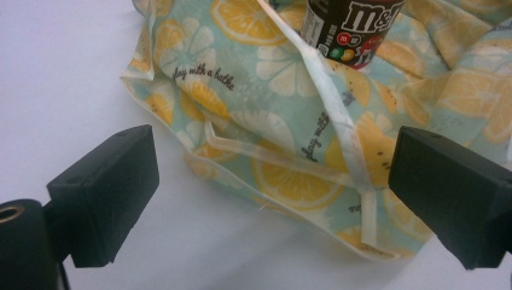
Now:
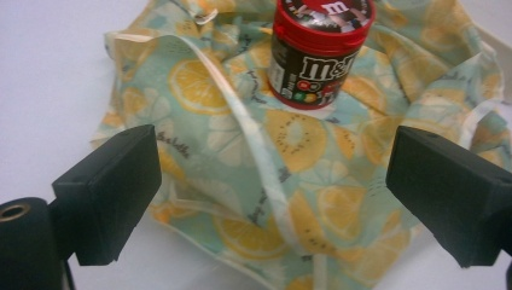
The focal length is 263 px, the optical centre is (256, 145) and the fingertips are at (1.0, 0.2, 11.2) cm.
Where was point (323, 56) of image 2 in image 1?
[370, 1]
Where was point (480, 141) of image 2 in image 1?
out of view
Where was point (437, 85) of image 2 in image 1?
[490, 36]
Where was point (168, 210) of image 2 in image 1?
[204, 154]
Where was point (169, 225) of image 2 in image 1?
[205, 168]
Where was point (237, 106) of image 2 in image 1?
[291, 34]
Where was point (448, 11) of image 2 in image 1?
out of view
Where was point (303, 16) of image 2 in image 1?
out of view
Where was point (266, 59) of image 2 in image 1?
[296, 22]
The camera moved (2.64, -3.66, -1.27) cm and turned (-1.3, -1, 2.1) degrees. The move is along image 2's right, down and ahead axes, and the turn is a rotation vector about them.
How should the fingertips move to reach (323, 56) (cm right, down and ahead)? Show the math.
In image 1: (370, 1)
Lens distortion: small
With the camera's turn undone = (370, 1) rotated by (1.3, 1, -2.1) degrees = (371, -12)
Disparity in y = -12 − 56 = -68 px
Pixels from centre = -12 − 145 = -157 px
Depth = (focal length × move down − pixels from centre × move ahead) / disparity = (263 × (-3.66) − (-157) × (-1.27)) / (-68) = (-962.58 − 199.39) / (-68) = -1161.97 / (-68) = 17.1 cm
Right of the camera = (x − centre x) × depth / focal length = (323 − 256) × 17.1 / 263 = 4.4 cm
Down from the camera = (y − centre y) × depth / focal length = (56 − 145) × 17.1 / 263 = -5.8 cm
From the fingertips = (right, down, depth) − fingertips = (4.4, -5.8, 17.1) − (1.0, 0.2, 11.2) = (3.4, -6.0, 5.9) cm
Between the fingers? no
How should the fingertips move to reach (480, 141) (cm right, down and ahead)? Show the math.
In image 1: out of view, so can't triangulate
Depth ≈ 16.8 cm
Right of the camera ≈ 14.5 cm
Down from the camera ≈ -0.2 cm
From the fingertips = (right, down, depth) − fingertips = (14.5, -0.2, 16.8) − (1.0, 0.2, 11.2) = (13.5, -0.4, 5.6) cm
Between the fingers? no
